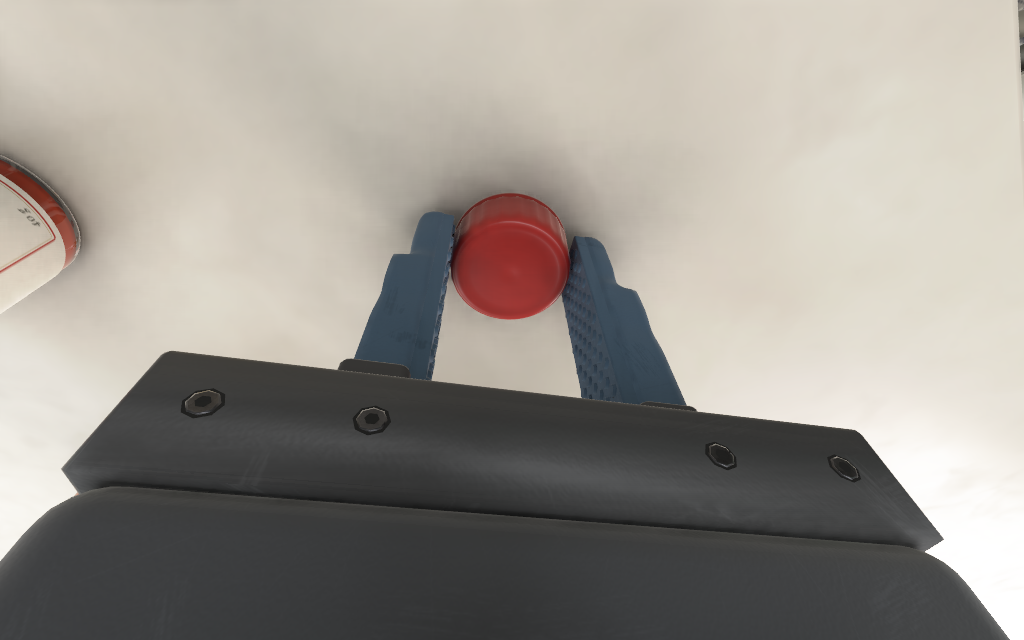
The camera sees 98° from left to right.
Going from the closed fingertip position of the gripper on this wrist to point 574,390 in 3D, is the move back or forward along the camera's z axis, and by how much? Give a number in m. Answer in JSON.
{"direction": "forward", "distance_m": 0.049}

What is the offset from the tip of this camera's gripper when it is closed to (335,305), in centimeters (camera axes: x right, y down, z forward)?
(-6.6, 1.8, 1.7)

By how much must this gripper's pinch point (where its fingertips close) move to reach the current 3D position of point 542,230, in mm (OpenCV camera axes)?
(10, -3, -20)

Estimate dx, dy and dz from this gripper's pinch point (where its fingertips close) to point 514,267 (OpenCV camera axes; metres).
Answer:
(0.001, 0.007, -0.012)

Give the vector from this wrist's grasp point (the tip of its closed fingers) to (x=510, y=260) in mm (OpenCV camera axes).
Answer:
(0, 5, -14)

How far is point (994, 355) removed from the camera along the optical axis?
0.634ft

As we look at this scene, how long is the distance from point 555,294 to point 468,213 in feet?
0.126

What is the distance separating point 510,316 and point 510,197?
0.039 metres

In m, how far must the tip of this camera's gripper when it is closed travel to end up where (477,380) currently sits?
0.067

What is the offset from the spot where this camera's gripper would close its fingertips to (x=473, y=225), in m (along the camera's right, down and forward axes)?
(-0.011, -0.005, -0.018)

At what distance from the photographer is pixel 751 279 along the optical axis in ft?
0.543

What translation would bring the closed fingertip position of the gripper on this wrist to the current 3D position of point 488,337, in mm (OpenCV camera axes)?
(-9, 30, 28)

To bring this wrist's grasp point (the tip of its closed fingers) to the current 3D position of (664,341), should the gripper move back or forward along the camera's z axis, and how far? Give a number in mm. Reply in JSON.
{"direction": "forward", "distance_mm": 32}

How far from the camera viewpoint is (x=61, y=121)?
0.126 metres

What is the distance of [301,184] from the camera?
13.9 cm

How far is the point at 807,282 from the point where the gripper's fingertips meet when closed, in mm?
113

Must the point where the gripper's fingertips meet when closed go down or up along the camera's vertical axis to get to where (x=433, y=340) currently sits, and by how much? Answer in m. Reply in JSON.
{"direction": "down", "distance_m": 0.028}

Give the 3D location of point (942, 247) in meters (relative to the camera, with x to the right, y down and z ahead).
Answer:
(0.154, -0.026, 0.160)

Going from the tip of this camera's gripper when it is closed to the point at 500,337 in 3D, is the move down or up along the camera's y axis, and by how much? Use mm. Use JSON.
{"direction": "down", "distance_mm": 30}

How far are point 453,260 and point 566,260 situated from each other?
0.035 m
